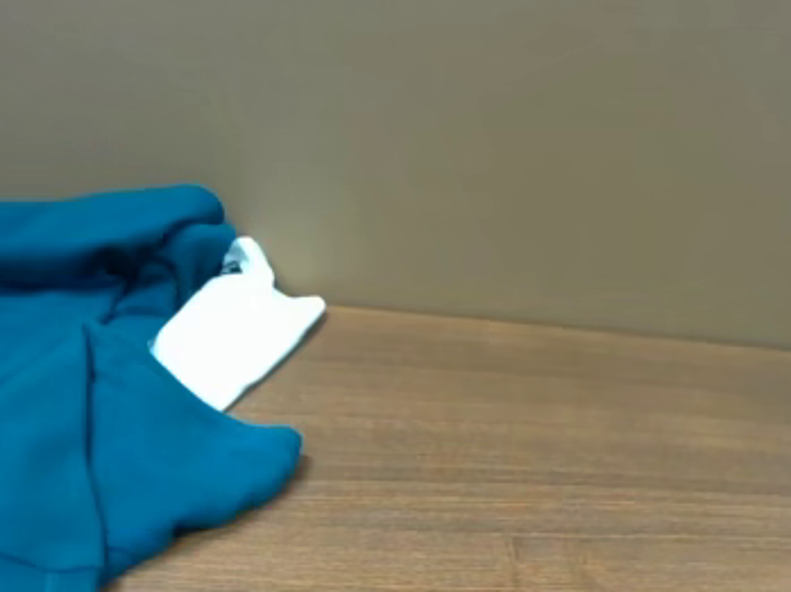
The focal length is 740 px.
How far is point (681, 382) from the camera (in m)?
0.583
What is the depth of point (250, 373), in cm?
47.3
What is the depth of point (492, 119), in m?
0.545
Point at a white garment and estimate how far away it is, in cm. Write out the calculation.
Pixel: (234, 332)
Edges: (197, 293), (275, 361)
Span in pixels = √((275 − 197)² + (361 − 293)²) = 103 px
Real span ≈ 7.3 cm
Distance = focal length × real span ÷ span in pixels = 740 × 7.3 ÷ 103 = 52.4 cm
